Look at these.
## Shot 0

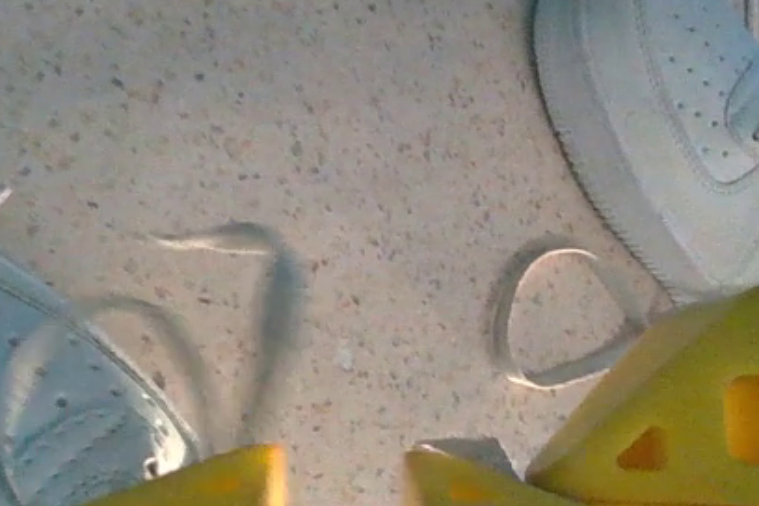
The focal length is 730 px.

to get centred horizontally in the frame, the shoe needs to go left.
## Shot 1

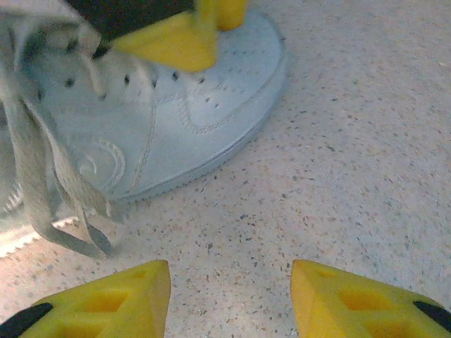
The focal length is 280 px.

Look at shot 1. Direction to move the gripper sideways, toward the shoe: left.
